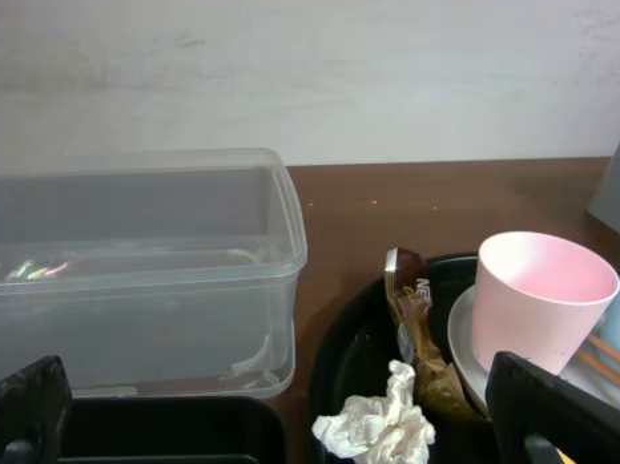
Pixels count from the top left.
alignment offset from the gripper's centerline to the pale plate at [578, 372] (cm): 21 to the right, 15 down
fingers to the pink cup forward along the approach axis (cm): 18
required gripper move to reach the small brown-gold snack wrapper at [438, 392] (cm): 9 to the right, 13 down, 11 forward
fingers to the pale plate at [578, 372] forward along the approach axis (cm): 15
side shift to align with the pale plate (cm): 21 to the right
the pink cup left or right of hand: right
